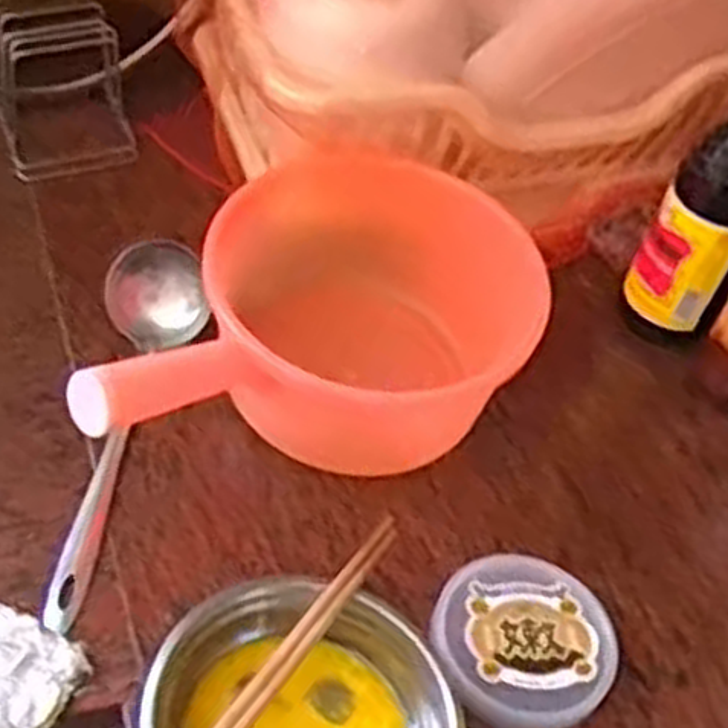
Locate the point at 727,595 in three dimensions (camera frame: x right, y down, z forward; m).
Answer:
(0.220, 0.142, 0.720)

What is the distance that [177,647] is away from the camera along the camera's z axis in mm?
596

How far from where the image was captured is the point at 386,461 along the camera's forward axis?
2.339 feet

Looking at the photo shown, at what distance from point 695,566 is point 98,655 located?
37.1 cm

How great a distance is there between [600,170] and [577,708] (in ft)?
1.409

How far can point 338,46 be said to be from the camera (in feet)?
2.438

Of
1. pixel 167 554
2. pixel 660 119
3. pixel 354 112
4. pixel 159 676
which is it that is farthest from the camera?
pixel 660 119

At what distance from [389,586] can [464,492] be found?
83 millimetres

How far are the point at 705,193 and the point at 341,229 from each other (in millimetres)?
243

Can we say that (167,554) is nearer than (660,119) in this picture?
Yes

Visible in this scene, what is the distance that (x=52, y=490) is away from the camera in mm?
686

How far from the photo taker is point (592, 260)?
92.0 centimetres

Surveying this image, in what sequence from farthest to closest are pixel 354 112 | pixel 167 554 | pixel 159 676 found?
1. pixel 354 112
2. pixel 167 554
3. pixel 159 676

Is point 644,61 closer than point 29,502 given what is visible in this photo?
No

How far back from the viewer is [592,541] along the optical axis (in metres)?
0.727

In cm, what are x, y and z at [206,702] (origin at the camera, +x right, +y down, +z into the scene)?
(-8.7, 18.8, 61.5)

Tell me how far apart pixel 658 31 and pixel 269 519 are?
406 mm

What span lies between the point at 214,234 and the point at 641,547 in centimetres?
33.3

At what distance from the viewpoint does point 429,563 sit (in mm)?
702

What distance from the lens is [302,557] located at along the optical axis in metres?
0.701

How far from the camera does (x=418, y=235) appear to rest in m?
0.751

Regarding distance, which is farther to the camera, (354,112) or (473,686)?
(354,112)

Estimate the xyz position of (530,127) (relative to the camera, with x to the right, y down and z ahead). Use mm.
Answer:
(113, -164, 801)
